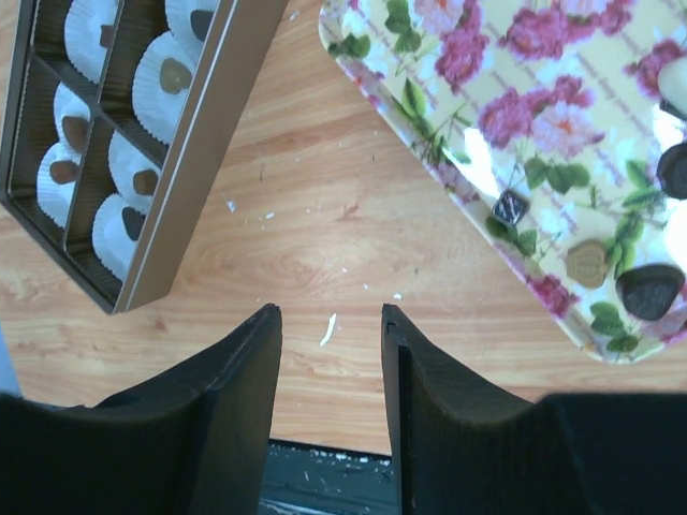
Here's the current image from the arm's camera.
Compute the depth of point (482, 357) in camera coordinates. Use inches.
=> 12.8
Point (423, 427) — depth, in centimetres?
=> 6.7
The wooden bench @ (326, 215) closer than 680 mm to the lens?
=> yep
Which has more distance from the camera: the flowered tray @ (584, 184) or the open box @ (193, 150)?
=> open box
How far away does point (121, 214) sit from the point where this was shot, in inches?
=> 17.5
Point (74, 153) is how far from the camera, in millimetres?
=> 460
